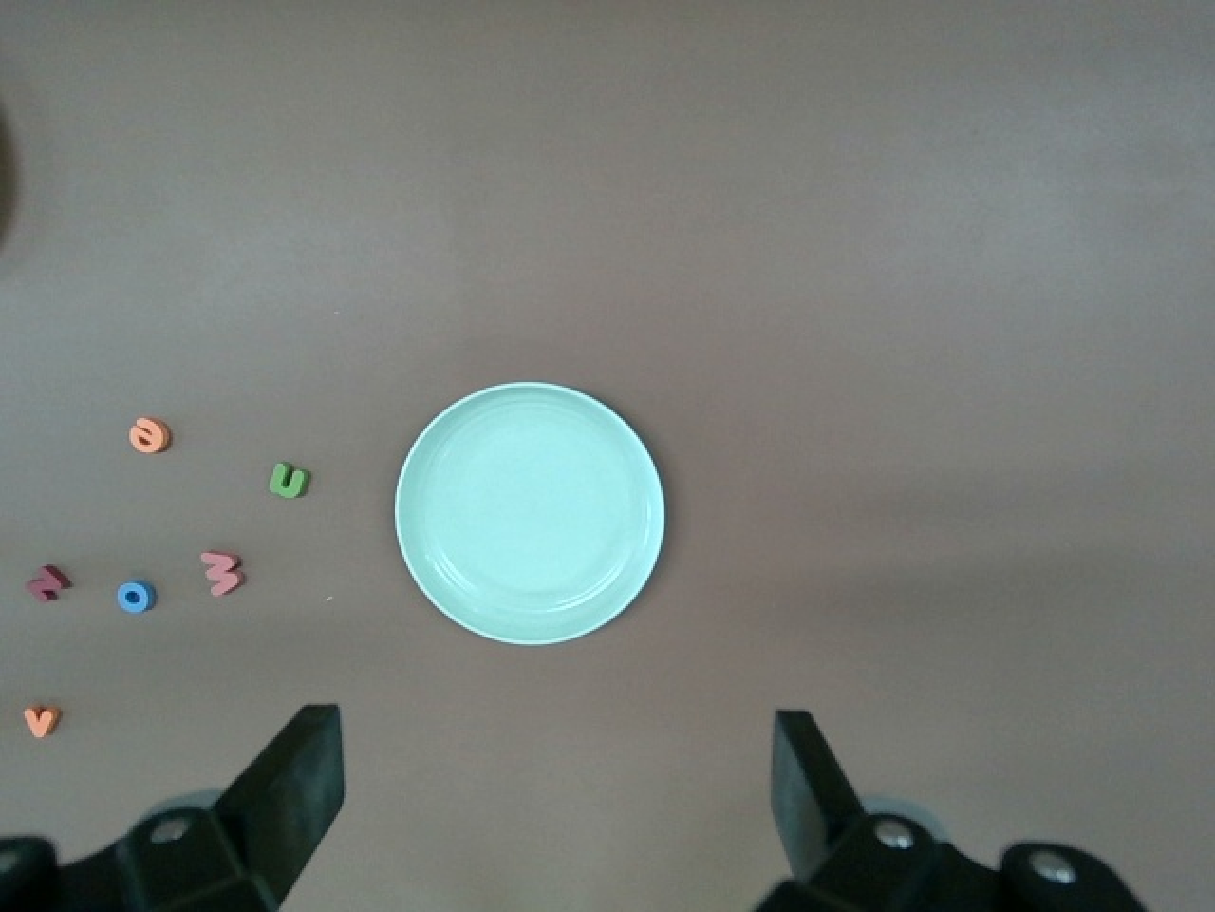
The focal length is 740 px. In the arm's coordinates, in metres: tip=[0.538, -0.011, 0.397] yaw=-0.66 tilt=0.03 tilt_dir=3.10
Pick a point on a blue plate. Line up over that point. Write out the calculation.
Blue plate: pixel (528, 493)
Going straight down, the gripper lands at: (606, 468)
Error right in the picture ≈ -0.060 m
Error up in the picture ≈ -0.019 m
Picture right, in the arm's axes = (cos(yaw), sin(yaw)) = (cos(-0.66), sin(-0.66)) = (0.790, -0.613)
Picture up, in the arm's axes = (-sin(yaw), cos(yaw)) = (0.613, 0.790)
Move = error right * picture right + error up * picture up = -0.060 * (0.790, -0.613) + (-0.019) * (0.613, 0.790) = (-0.059, 0.022) m
Target = tip + move = (0.538, -0.011) + (-0.059, 0.022) = (0.479, 0.011) m
Distance to move = sqrt((-0.059)^2 + 0.022^2) = 0.063 m
Lined up before moving (within 0.02 m)? 0.063 >= 0.02, so no
